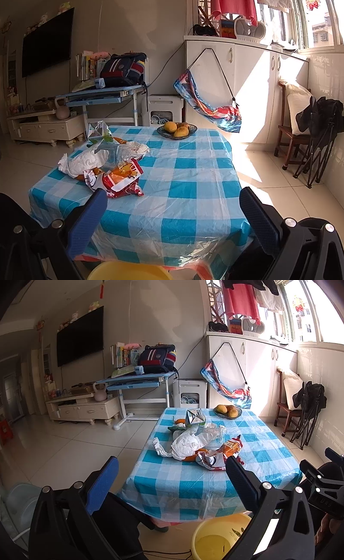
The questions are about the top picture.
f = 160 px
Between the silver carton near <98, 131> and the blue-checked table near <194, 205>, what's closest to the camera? the blue-checked table
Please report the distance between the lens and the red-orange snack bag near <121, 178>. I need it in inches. 11.6 in
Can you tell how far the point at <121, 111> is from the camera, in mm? 1634 mm
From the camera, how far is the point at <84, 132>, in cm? 164.7 cm
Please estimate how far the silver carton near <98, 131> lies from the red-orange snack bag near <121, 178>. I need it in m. 0.136 m
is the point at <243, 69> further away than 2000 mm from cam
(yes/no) no
